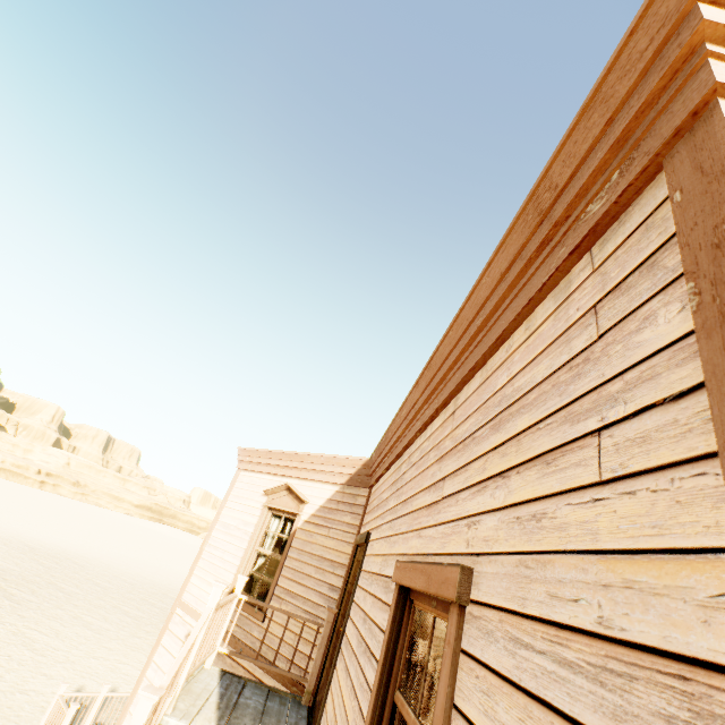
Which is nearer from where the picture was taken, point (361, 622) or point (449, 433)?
point (449, 433)

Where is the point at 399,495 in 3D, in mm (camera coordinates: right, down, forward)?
(371, 1340, 3650)

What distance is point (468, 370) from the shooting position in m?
2.38

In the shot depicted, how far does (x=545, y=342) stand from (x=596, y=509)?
78cm

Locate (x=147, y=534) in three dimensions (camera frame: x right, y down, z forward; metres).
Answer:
(-37.88, 30.29, 63.97)

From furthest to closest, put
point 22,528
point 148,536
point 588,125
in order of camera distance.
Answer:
point 148,536, point 22,528, point 588,125

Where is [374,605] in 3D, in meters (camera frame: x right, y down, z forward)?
(0.10, 2.09, 3.11)

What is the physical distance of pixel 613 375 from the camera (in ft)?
3.39

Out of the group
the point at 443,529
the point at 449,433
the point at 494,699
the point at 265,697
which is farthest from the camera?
the point at 265,697

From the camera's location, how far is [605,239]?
1.32 m

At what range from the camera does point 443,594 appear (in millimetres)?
1564

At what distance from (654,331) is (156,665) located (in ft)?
32.7

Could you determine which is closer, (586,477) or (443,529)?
(586,477)

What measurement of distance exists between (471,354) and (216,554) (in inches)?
316

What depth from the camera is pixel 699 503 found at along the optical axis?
0.67 m

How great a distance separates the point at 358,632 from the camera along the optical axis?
11.1 ft

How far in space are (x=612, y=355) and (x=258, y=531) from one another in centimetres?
804

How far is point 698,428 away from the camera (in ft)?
2.38

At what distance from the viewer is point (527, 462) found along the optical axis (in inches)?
53.1

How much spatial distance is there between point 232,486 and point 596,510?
935 cm

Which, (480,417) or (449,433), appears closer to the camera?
(480,417)

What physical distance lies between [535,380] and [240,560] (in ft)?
25.7

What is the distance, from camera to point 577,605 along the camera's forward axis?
884 mm
